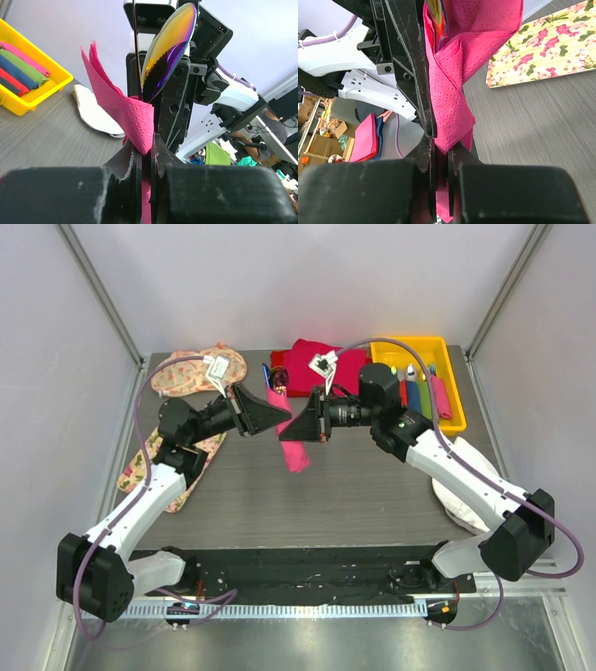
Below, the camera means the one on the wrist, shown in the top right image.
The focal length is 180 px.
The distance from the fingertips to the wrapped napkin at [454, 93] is 2.6in.
